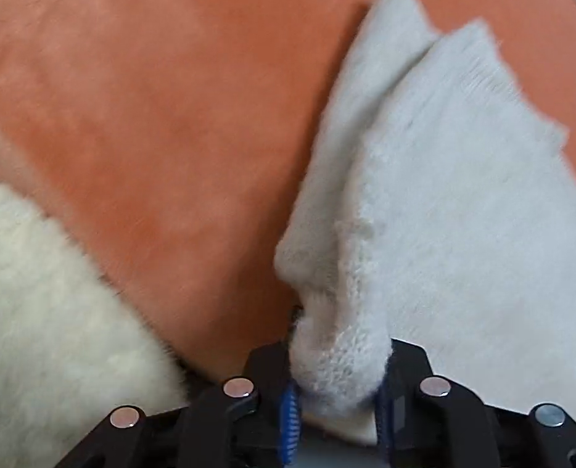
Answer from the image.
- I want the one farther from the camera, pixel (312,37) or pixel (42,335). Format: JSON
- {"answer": "pixel (312,37)"}
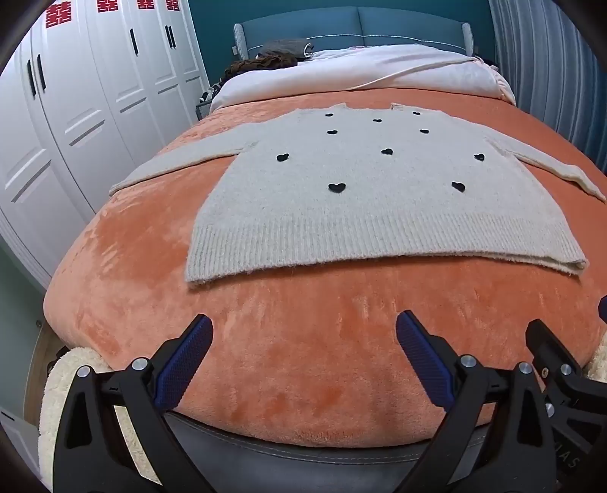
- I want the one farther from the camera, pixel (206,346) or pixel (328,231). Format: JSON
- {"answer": "pixel (328,231)"}
